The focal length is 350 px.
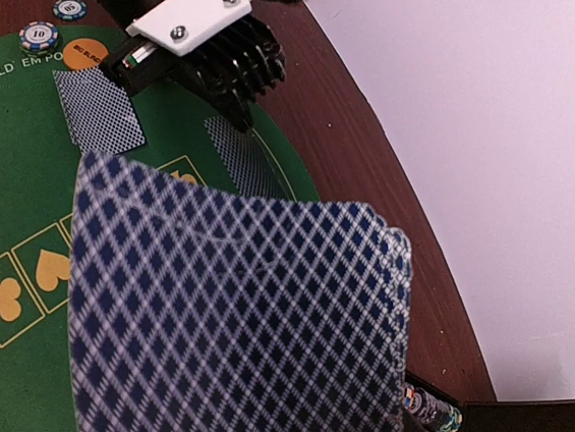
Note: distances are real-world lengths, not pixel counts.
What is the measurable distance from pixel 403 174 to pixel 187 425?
1.794ft

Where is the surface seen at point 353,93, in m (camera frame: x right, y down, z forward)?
(0.110, -0.206, 0.548)

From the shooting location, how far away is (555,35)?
32.8 centimetres

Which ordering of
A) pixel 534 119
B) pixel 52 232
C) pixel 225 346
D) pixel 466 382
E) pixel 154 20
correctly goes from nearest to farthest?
pixel 225 346
pixel 154 20
pixel 52 232
pixel 534 119
pixel 466 382

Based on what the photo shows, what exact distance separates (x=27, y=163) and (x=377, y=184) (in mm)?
426

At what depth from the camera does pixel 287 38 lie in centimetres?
50.2

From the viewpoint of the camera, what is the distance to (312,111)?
18.13 inches

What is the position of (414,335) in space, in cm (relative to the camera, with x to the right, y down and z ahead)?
(16.6, 15.6, 41.3)

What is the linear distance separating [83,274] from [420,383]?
395 mm

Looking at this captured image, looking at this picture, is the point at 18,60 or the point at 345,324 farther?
the point at 18,60

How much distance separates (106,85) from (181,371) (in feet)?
1.04

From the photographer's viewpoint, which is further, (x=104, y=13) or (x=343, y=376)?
(x=104, y=13)

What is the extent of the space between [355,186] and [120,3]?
35.9 cm

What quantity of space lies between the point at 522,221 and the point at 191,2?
50.6cm

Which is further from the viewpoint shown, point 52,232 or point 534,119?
point 534,119

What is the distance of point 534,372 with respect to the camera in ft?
1.45

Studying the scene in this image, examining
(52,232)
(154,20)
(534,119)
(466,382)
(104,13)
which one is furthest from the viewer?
(466,382)

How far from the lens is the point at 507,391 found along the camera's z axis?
481 mm

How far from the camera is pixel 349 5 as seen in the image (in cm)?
54.7

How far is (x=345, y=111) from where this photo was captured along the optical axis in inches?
20.05

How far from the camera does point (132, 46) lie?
0.16 meters

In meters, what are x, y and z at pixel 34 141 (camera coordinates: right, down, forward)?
(-0.210, -0.063, 0.229)

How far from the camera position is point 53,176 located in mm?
232
